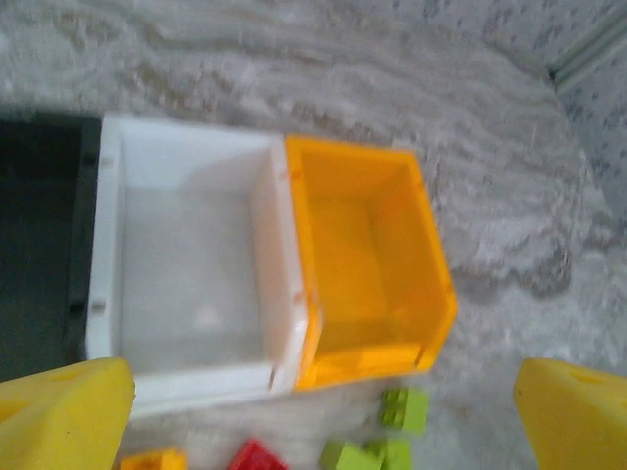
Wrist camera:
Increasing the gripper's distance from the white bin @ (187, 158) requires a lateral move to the right.
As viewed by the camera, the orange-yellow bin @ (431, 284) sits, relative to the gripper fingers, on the right.
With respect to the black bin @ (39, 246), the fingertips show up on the right side of the frame.
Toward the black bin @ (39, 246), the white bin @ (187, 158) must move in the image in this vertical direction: down.
